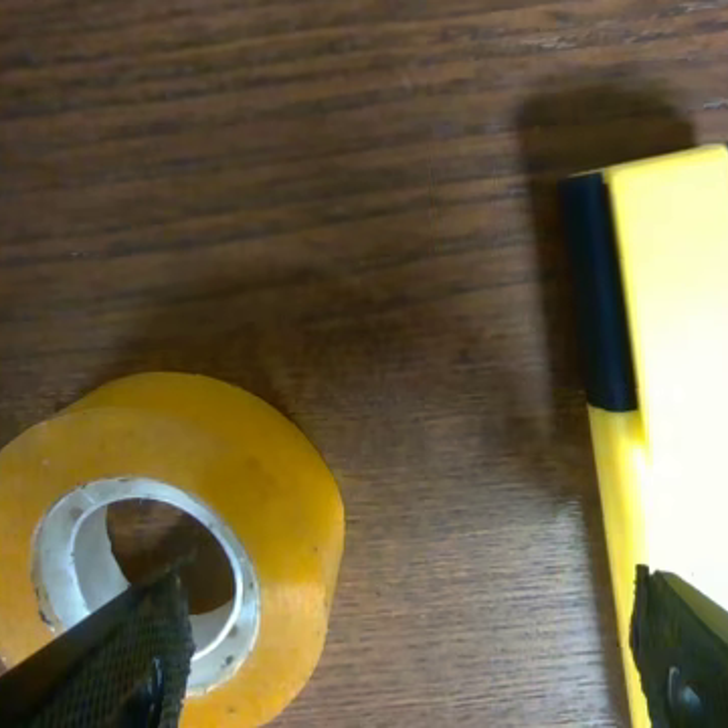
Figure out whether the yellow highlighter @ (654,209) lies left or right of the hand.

right

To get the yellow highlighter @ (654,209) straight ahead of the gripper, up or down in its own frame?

up

